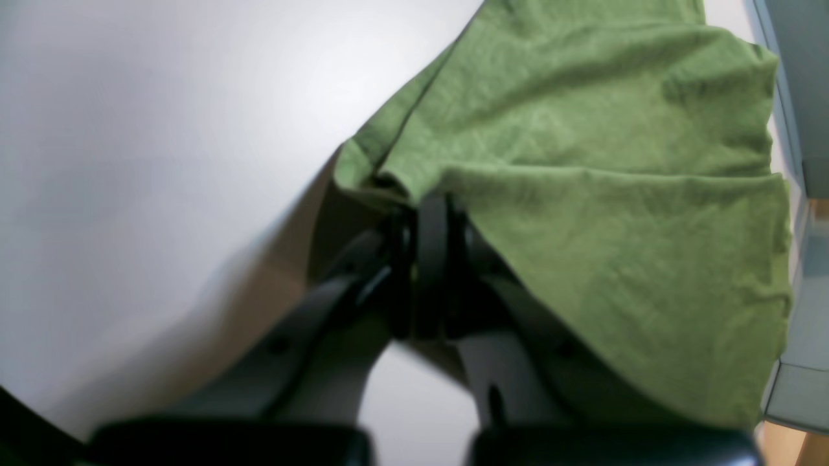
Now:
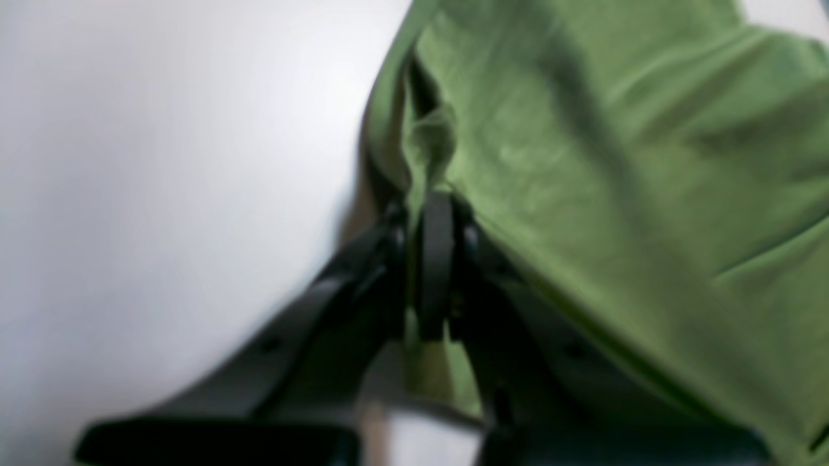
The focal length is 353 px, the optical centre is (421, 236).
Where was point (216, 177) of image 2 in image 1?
[382, 93]
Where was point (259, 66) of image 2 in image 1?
[420, 29]
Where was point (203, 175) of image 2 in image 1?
[375, 89]
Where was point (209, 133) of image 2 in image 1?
[384, 63]
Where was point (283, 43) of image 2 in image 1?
[437, 19]
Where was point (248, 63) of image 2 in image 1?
[415, 24]
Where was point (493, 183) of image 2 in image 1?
[541, 154]
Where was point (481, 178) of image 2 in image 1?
[535, 149]
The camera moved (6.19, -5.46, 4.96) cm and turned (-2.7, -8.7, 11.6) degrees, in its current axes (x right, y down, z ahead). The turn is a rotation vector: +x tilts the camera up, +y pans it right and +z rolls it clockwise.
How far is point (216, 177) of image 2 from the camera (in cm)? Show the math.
Same point in image 1: (382, 93)
Lens distortion: small
Corrected for the turn = (382, 93) rotated by (2.7, 8.7, -11.6) degrees = (405, 81)
Parallax in x = 405 − 216 = 189 px
Pixels from centre = 405 − 421 = -16 px
Depth = (focal length × move right − pixels from centre × move ahead) ÷ parallax = (353 × 6.19 − (-16) × 4.96) ÷ 189 = (2185.07 − (-79.36)) ÷ 189 = 2264.43 ÷ 189 = 12.0 cm
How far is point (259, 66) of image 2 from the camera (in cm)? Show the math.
Same point in image 1: (420, 29)
Lens distortion: small
Corrected for the turn = (420, 29) rotated by (2.7, 8.7, -11.6) degrees = (429, 5)
Parallax in x = 429 − 259 = 170 px
Pixels from centre = 429 − 421 = 8 px
Depth = (focal length × move right − pixels from centre × move ahead) ÷ parallax = (353 × 6.19 − 8 × 4.96) ÷ 170 = (2185.07 − 39.68) ÷ 170 = 2145.39 ÷ 170 = 12.6 cm
